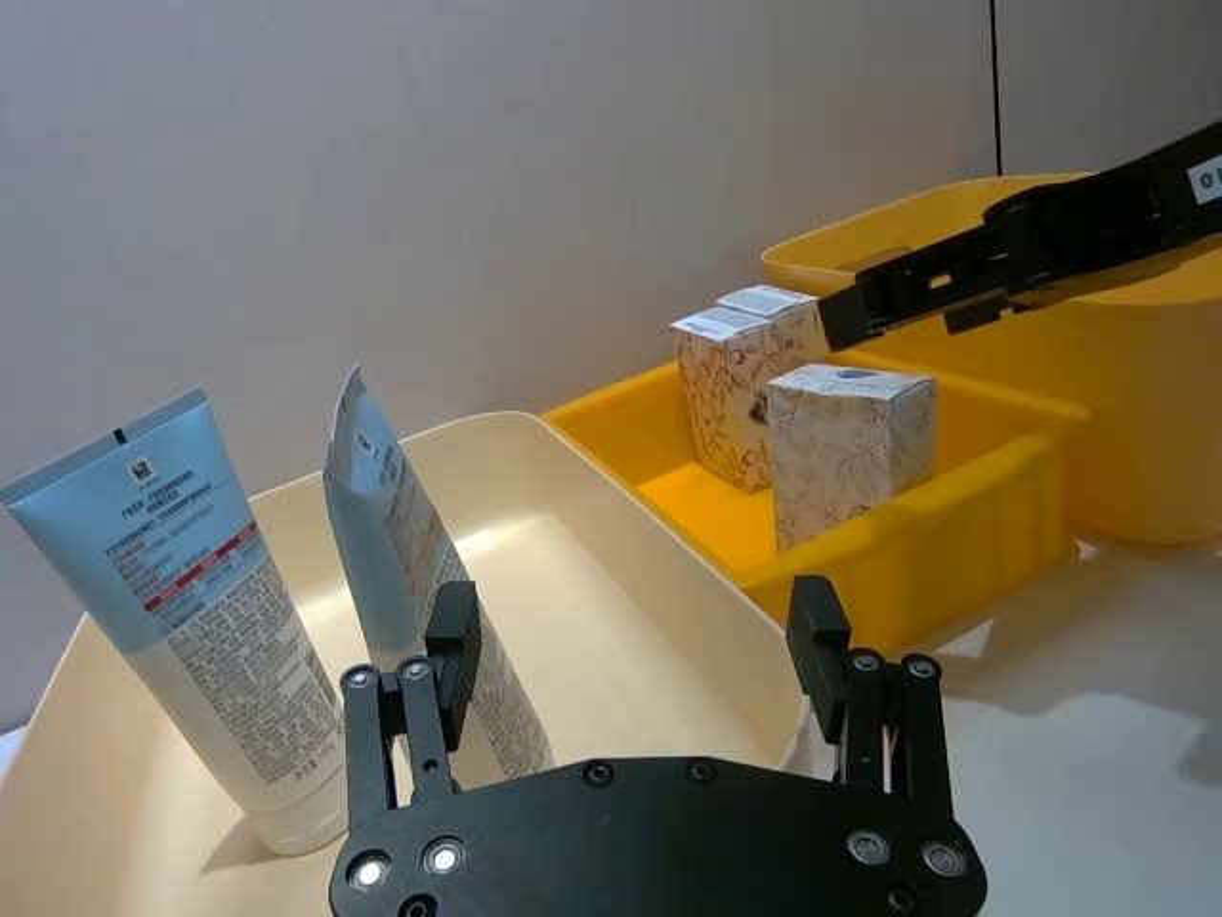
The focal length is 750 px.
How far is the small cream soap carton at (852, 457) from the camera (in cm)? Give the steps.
Physical span: about 6.8 cm
Endpoints: (772, 457), (932, 457)
Span in pixels = 932 - 772 = 160 px
Distance = focal length * physical span / span in pixels = 750 * 6.8 / 160 = 31.9 cm
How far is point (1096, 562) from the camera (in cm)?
32.8
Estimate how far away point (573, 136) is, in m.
0.446
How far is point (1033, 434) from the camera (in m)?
0.303
